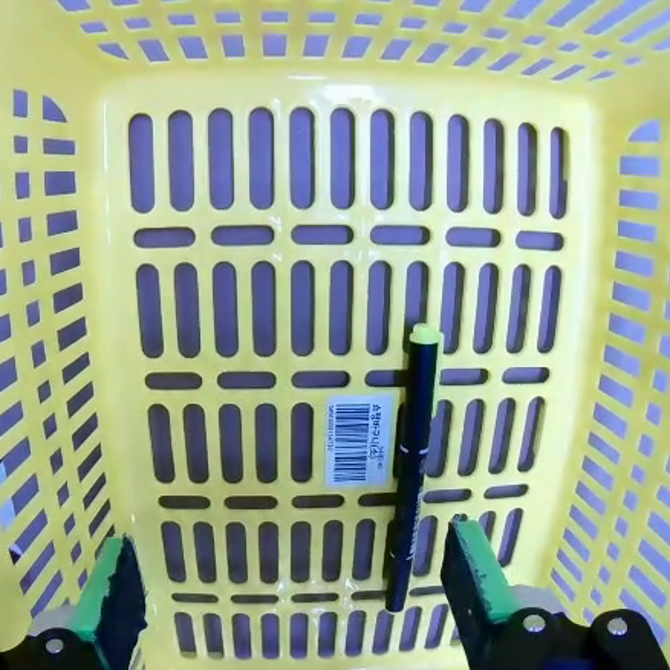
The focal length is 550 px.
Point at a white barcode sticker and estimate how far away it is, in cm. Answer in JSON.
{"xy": [358, 419], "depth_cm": 20.9}
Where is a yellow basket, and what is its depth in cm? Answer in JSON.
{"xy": [42, 360], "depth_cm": 15.6}
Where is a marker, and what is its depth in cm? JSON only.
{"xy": [426, 340], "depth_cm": 18.8}
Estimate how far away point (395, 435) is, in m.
0.213
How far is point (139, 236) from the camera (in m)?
0.188
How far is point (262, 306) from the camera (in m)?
0.197
